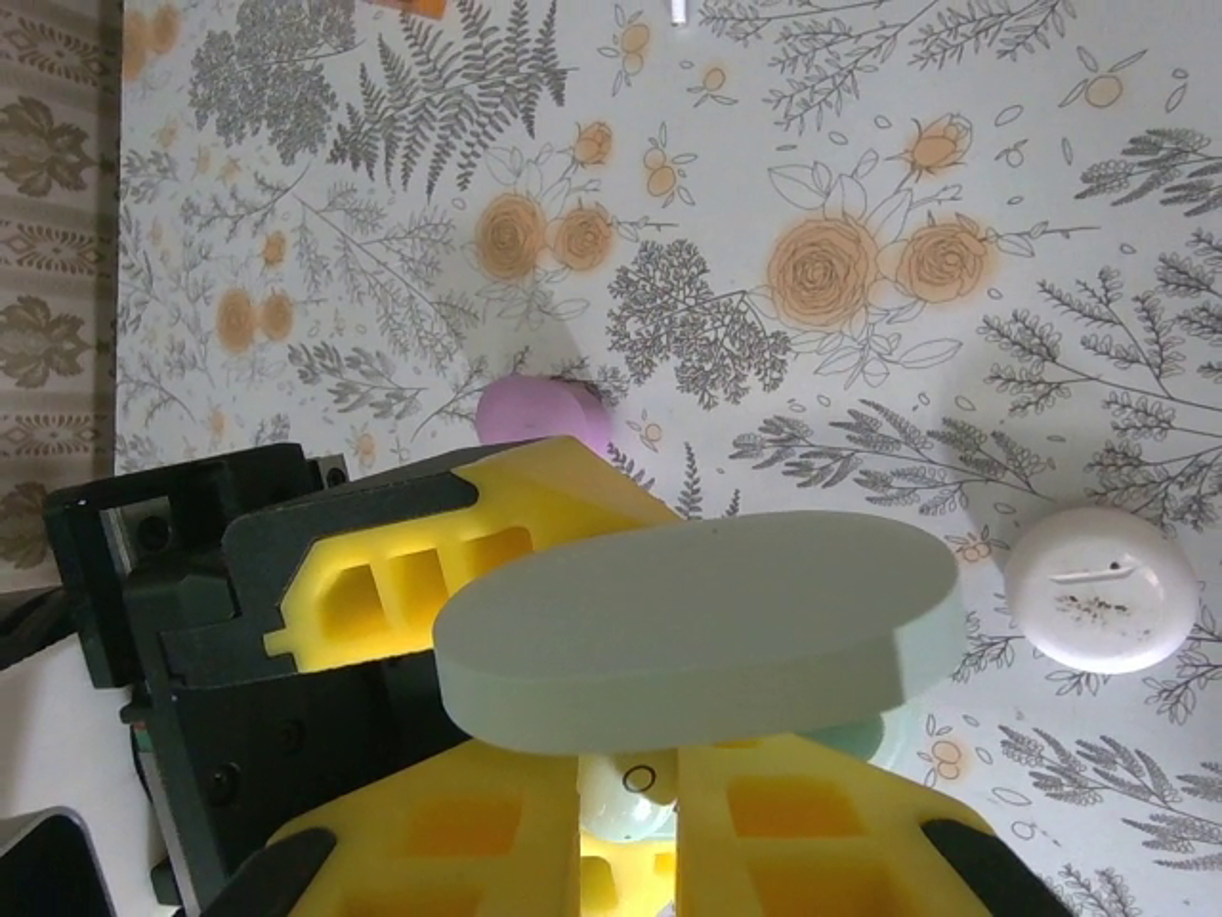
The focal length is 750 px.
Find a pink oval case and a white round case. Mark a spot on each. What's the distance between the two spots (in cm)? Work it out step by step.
Pink oval case: pixel (543, 409), depth ≈ 30.5 cm
White round case: pixel (1100, 591), depth ≈ 21.5 cm
Gap in the image plane ≈ 18.1 cm
Depth gap = 30.5 - 21.5 = 9.0 cm
Distance = sqrt(gap in the image plane^2 + depth gap^2) = sqrt(18.1^2 + 9.0^2) = 20.2 cm
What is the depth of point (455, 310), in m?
0.364
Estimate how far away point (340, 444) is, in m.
0.413
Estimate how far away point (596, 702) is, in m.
0.069
